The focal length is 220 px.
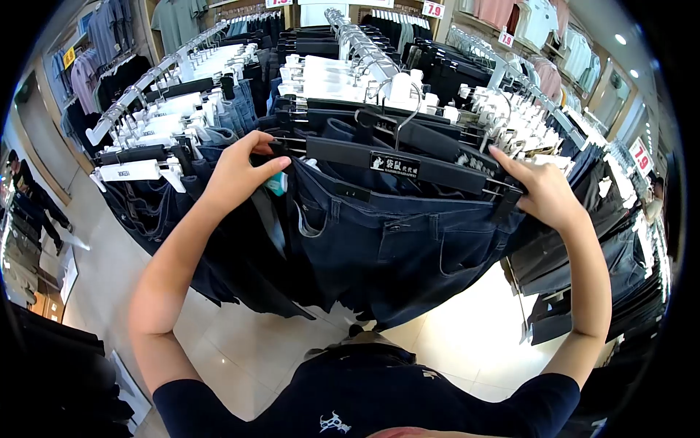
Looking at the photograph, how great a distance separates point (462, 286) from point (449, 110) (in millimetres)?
326

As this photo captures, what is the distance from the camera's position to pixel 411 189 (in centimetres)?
30.7

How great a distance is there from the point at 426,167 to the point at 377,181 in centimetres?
7.9

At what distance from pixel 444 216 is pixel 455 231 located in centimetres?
3.4

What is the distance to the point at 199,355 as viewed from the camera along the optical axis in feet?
3.418

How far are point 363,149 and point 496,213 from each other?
0.190 meters

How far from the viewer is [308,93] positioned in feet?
1.264

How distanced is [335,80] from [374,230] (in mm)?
293

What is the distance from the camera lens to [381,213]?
0.296 metres

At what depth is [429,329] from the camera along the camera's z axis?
1.206 meters

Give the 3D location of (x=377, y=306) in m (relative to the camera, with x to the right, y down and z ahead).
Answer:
(0.103, 0.266, 0.549)

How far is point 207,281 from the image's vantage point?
2.360ft

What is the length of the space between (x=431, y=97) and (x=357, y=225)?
0.917 feet

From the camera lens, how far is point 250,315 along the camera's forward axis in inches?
42.58

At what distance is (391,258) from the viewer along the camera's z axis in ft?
1.315

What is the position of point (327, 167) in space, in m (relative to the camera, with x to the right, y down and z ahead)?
(-0.017, -0.059, 0.344)

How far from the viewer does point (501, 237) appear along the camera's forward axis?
26.0 cm

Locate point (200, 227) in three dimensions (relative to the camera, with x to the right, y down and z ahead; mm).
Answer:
(-161, 25, 223)
